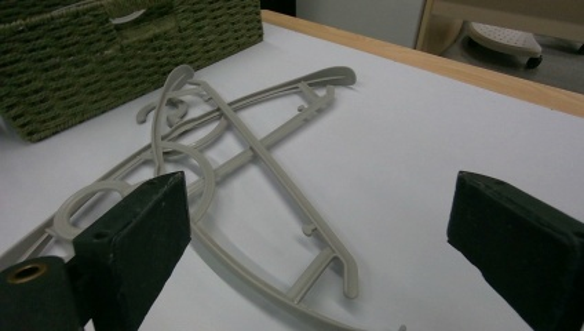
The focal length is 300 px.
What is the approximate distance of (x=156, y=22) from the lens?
0.40 m

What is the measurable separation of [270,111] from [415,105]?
0.584 feet

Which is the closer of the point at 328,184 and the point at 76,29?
the point at 328,184

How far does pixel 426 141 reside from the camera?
12.53 inches

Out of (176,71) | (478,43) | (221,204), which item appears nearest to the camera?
(221,204)

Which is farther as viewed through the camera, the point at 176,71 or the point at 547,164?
the point at 176,71

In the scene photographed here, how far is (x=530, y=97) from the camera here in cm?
39.2

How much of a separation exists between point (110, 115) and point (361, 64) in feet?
1.17

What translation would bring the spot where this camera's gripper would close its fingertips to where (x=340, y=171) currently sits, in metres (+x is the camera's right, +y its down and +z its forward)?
(0.040, 0.000, 0.184)

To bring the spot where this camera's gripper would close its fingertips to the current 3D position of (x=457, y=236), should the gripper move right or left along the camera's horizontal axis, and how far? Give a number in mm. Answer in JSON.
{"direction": "right", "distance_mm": 43}

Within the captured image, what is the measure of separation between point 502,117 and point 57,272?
40.7 cm

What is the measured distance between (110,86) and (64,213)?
19.8 centimetres

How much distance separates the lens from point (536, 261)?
6.8 centimetres

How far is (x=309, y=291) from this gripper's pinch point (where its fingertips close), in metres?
0.13

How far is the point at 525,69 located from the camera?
59.67 inches

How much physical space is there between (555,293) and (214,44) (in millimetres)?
487

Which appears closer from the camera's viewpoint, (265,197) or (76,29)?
(265,197)

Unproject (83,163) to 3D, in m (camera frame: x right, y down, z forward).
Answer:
(-0.231, -0.002, 0.329)

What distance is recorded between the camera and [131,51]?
38.6 cm

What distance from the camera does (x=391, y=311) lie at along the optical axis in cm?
20.2

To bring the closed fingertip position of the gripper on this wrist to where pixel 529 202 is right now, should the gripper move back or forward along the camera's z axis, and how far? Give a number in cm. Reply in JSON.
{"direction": "back", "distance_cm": 3.8}

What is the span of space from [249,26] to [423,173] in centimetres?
36.9

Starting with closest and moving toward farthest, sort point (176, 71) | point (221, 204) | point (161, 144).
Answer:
1. point (221, 204)
2. point (161, 144)
3. point (176, 71)

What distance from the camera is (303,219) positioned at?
26.0 centimetres

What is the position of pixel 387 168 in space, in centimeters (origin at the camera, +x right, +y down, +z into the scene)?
(9.5, 0.4, 29.5)

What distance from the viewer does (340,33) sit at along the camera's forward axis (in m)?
0.56

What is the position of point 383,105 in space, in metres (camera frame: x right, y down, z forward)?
(0.114, -0.074, 0.370)
